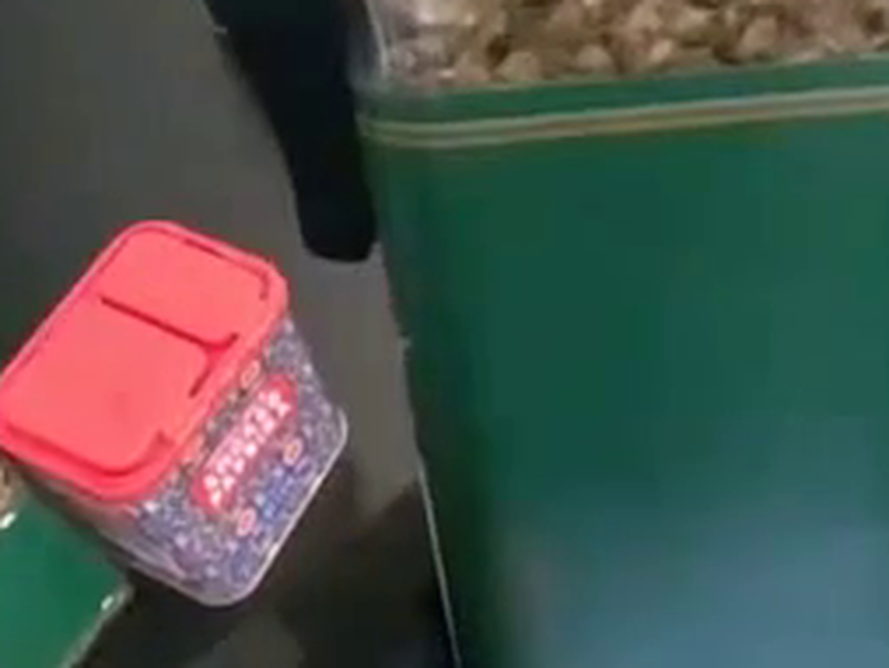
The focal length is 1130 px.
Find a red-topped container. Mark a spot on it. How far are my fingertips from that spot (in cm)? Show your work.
Where the fingertips would meet: pixel (727, 523), depth ≈ 10.9 cm
Red-topped container: pixel (159, 403), depth ≈ 25.8 cm
Forward = object depth - fingertip depth = 25.8 - 10.9 = 14.9 cm
Right of the fingertips ≈ -11.6 cm
Down from the fingertips ≈ -0.2 cm
Distance = √(forward² + right² + down²) = √(14.9² + (-11.6)² + (-0.2)²) = 18.9 cm
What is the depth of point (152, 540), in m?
0.27
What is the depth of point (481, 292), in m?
0.07
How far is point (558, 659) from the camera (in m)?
0.08
